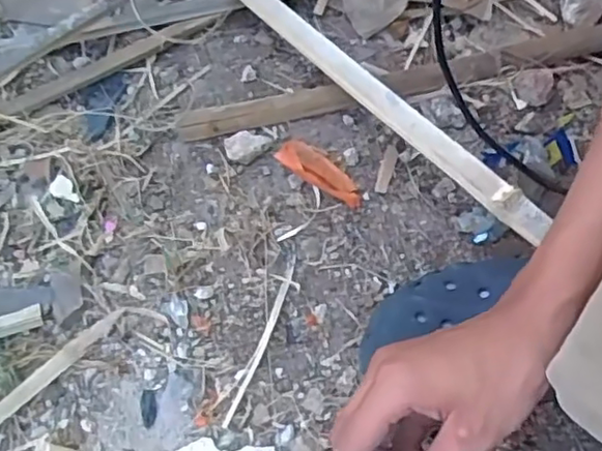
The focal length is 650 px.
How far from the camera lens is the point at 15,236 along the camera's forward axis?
520 mm

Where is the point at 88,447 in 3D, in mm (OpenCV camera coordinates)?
(-151, 158, 458)

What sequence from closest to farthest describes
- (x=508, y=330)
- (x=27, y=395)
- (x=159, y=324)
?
(x=508, y=330) → (x=27, y=395) → (x=159, y=324)

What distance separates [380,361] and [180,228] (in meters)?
0.211

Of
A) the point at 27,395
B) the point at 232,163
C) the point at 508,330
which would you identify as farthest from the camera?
the point at 232,163

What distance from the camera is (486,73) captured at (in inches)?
22.67

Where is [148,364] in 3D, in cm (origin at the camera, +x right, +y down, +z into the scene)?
(-11.3, 10.3, 47.7)

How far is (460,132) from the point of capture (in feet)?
1.870

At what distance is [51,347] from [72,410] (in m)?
0.050

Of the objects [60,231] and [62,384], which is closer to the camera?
[62,384]

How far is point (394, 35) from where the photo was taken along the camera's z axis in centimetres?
61.2

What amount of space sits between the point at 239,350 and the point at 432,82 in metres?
0.288

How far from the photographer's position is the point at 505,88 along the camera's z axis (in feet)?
1.903

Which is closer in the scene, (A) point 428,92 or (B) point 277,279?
(B) point 277,279

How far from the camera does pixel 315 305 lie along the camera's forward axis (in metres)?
0.505

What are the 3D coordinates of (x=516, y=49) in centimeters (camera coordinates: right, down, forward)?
(19.1, -15.6, 57.3)

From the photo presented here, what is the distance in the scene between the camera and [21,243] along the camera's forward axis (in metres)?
0.517

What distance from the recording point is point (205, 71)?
59.0 cm

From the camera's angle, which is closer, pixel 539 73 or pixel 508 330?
pixel 508 330

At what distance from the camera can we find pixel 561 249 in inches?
14.59

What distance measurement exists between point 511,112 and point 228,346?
1.057 ft

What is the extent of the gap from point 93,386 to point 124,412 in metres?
0.030

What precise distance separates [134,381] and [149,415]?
28mm
